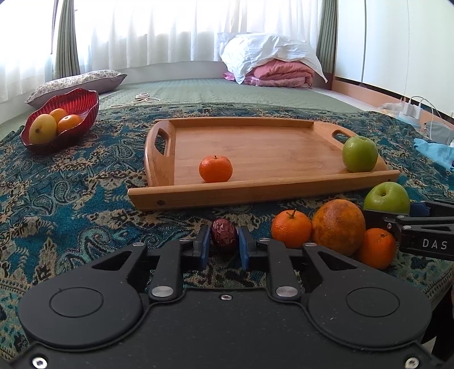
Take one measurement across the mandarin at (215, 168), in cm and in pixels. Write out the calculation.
Physical size ≈ 3.7 cm
Endpoints: (198, 169), (232, 168)
Apparent size = √((232 - 198)² + (169 - 168)²) = 34 px
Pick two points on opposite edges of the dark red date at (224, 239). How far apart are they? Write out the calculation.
Physical size ≈ 2.4 cm
Endpoints: (223, 218), (225, 253)
Apparent size = √((225 - 223)² + (253 - 218)²) = 35 px
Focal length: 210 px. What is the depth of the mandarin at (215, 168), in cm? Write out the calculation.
Depth = focal length · physical size / apparent size = 210 · 3.7 / 34 = 22.9 cm
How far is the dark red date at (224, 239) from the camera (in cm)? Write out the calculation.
Depth = focal length · physical size / apparent size = 210 · 2.4 / 35 = 14.4 cm
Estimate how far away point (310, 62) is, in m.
1.289
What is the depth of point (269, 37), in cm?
125.0
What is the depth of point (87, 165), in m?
0.274
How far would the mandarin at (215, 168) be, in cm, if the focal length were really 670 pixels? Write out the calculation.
Depth = focal length · physical size / apparent size = 670 · 3.7 / 34 = 72.9 cm
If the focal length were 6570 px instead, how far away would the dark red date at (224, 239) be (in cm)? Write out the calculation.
Depth = focal length · physical size / apparent size = 6570 · 2.4 / 35 = 450.5 cm
